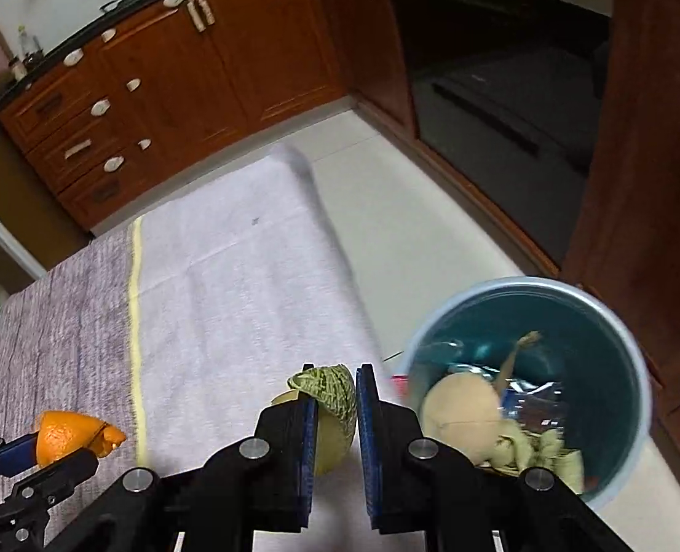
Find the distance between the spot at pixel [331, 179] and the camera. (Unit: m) 1.239 m
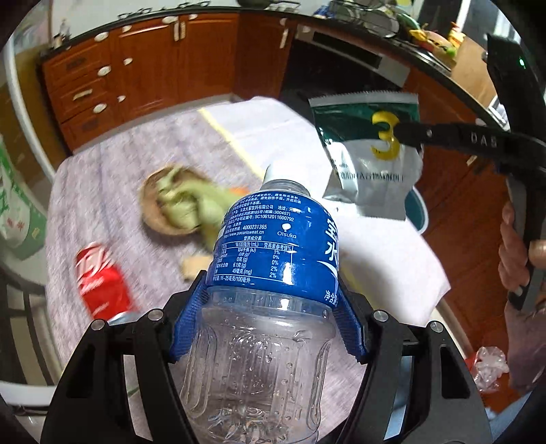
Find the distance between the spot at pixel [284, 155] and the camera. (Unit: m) 0.368 m
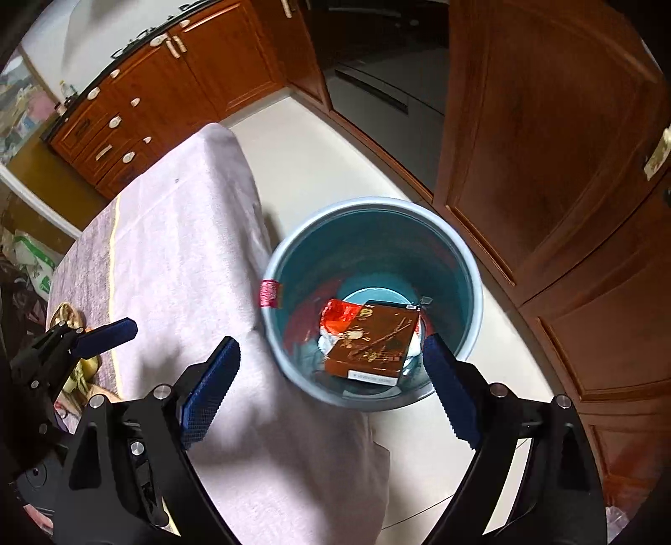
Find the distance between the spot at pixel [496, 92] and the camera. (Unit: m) 0.261 m
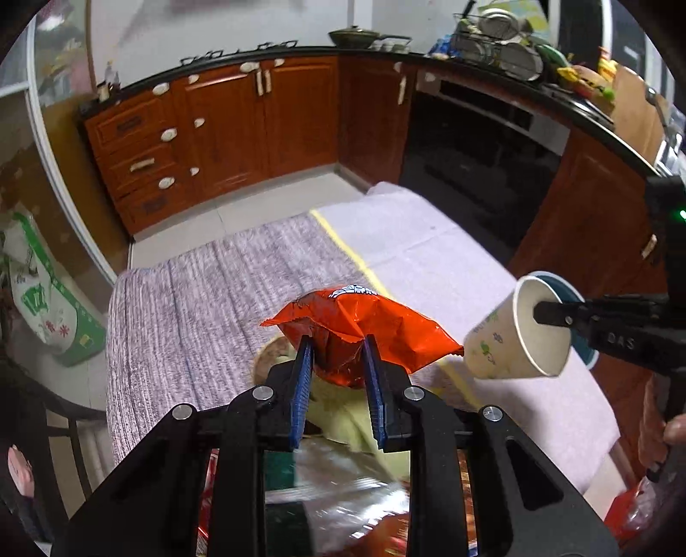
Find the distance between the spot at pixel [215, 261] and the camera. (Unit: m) 0.351 m
